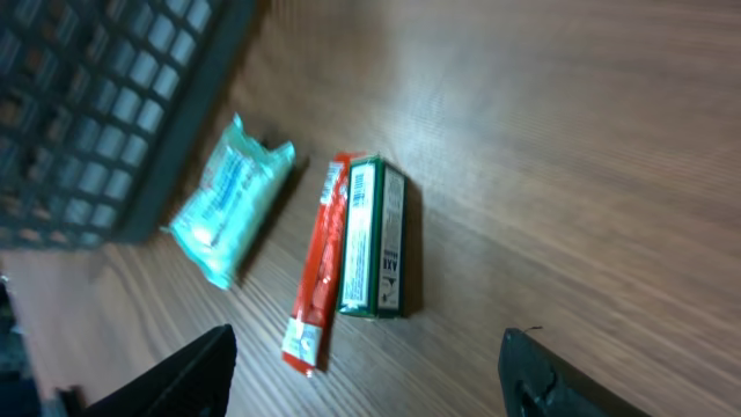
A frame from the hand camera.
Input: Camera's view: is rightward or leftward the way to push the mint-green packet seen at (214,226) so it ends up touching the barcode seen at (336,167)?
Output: rightward
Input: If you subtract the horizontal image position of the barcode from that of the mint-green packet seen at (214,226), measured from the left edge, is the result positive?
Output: no
